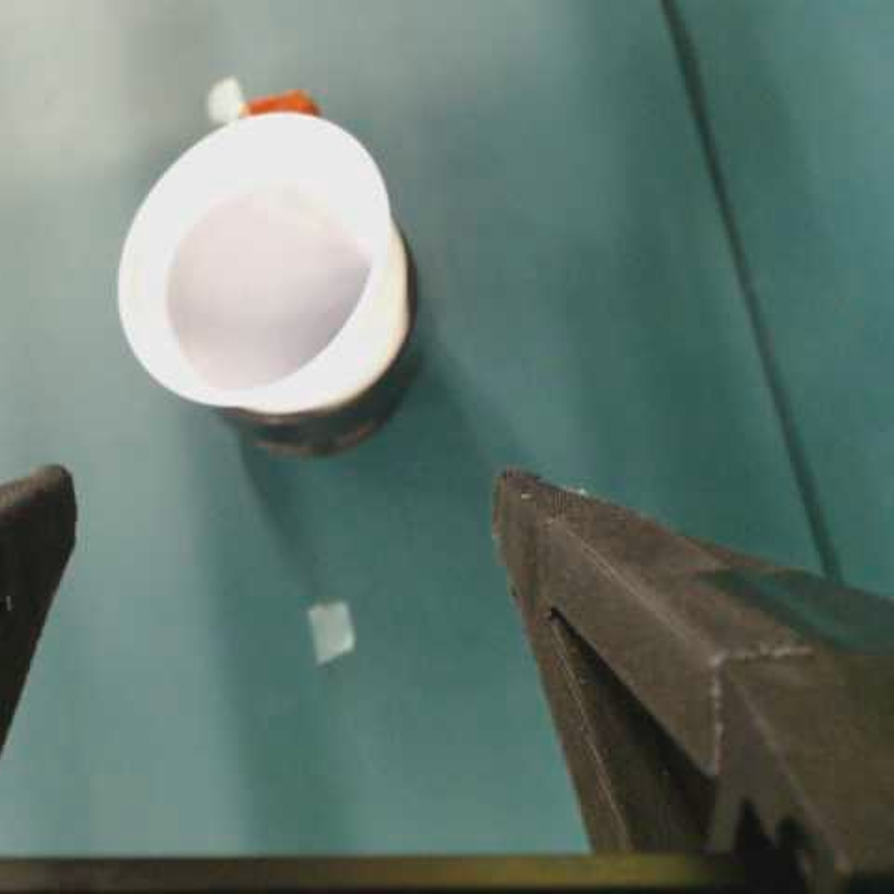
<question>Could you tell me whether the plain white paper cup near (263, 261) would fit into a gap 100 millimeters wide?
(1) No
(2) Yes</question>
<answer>(2) Yes</answer>
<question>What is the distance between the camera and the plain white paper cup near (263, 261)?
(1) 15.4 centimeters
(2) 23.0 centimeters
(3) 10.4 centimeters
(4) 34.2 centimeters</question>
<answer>(4) 34.2 centimeters</answer>
